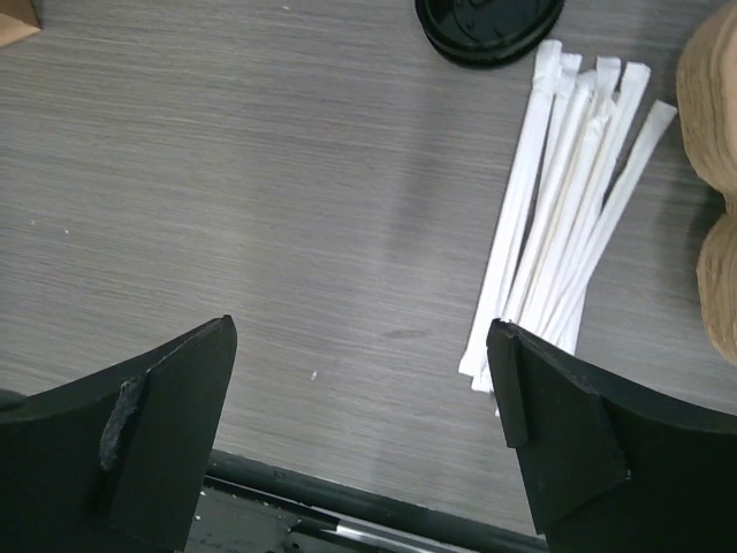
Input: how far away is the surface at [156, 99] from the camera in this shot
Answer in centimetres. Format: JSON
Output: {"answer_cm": 35.2}
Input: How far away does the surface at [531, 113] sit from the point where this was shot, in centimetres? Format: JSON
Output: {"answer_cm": 30.3}
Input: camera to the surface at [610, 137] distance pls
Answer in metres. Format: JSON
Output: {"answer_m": 0.292}
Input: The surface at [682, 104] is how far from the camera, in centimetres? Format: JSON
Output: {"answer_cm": 25.1}
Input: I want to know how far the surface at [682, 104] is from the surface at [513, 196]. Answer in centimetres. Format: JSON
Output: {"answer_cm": 10.7}
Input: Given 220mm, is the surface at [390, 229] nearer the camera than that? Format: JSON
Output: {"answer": false}
